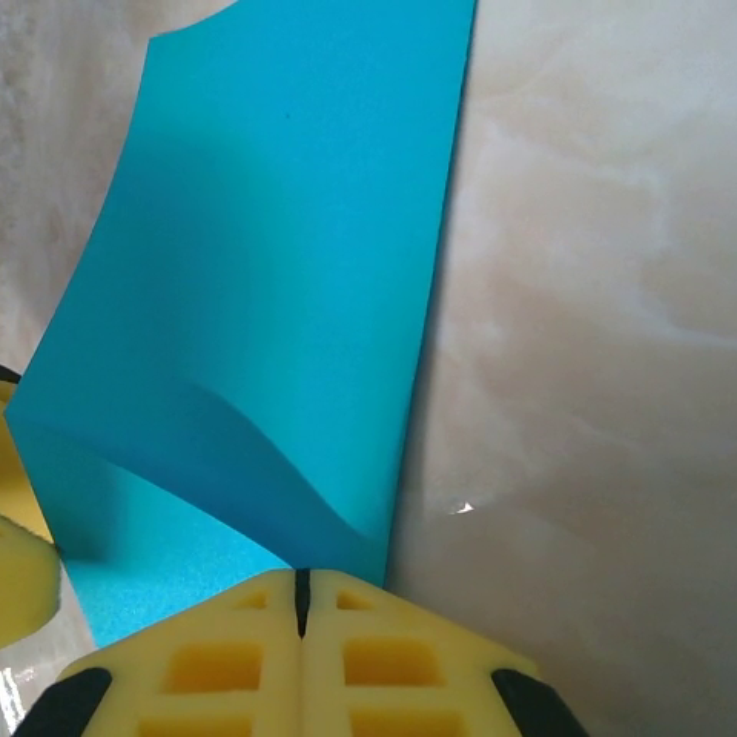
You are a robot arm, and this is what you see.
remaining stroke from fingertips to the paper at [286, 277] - 4.1 centimetres
